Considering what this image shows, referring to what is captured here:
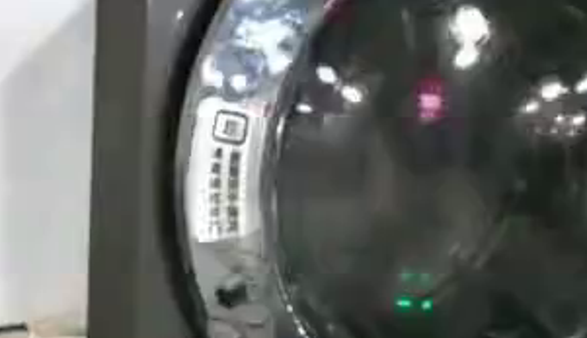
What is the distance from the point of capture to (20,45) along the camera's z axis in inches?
49.78

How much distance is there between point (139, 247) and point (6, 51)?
2.969 feet

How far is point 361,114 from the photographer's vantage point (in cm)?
53.1

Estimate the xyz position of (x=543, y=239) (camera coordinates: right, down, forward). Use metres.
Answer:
(0.227, 0.064, 0.567)

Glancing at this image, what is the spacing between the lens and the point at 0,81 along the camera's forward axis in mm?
1263

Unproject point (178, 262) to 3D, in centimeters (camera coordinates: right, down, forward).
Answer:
(-9.0, 7.4, 51.3)

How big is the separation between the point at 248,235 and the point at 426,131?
0.579ft

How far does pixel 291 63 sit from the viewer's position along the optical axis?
19.56 inches

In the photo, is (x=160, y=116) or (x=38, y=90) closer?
(x=160, y=116)

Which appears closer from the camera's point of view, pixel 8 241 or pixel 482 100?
pixel 482 100

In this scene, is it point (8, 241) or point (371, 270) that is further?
point (8, 241)

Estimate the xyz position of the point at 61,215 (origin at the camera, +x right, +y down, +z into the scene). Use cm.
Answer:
(-44.4, 9.2, 127.1)

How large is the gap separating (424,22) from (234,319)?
284mm

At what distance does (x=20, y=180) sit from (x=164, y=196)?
86.6cm

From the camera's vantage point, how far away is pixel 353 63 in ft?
1.714

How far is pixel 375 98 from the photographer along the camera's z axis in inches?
20.96

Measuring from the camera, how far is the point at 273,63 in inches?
19.56

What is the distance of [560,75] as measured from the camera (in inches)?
21.86

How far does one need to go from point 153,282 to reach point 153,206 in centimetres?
6.0

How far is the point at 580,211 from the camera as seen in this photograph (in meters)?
0.565

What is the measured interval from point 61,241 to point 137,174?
842 mm
